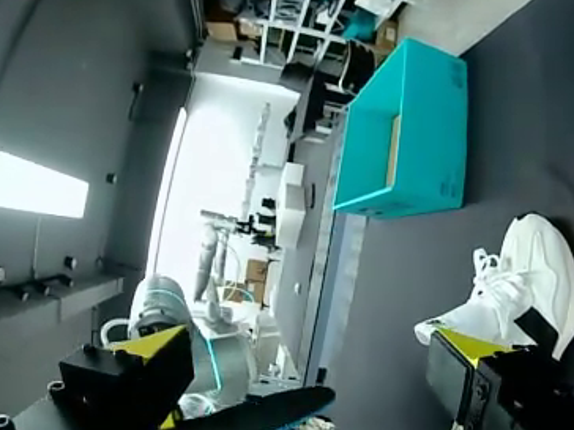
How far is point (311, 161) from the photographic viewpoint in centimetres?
228.9

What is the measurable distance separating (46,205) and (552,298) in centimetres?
243.5

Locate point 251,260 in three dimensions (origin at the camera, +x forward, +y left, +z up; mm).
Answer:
(4509, 489, -626)

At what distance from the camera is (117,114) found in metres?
4.093

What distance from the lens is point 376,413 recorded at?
0.645 m

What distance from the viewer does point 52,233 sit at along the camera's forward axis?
10.253 ft

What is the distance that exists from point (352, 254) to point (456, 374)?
1.007 metres

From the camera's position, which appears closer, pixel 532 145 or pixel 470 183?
pixel 532 145

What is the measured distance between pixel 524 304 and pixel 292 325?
5.581 feet

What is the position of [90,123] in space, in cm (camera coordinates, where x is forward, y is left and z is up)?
(349.7, 246.1, 111.9)

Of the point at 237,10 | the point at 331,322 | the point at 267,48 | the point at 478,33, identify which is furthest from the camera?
the point at 267,48

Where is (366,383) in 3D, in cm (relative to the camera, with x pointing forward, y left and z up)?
(73.9, -19.3, -42.5)

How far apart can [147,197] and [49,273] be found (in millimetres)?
1917

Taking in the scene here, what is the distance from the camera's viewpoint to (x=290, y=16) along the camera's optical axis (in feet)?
11.258

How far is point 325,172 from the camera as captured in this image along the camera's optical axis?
1.755m

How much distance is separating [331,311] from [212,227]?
88.8 centimetres

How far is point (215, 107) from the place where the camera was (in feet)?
15.659

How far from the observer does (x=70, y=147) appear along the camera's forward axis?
3.197m

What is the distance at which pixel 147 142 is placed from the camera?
15.243 ft

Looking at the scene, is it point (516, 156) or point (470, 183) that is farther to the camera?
point (470, 183)

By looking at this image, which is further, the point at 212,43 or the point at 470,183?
the point at 212,43

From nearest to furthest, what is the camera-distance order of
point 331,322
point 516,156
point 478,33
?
point 516,156
point 331,322
point 478,33

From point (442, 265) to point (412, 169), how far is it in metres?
0.185
